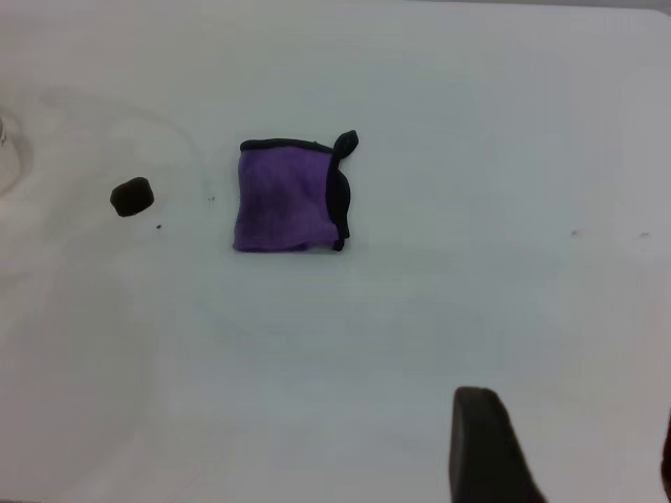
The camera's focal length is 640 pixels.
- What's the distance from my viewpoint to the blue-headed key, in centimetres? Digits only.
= no blue-headed key in view
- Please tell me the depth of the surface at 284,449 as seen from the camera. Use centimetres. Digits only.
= 47.4
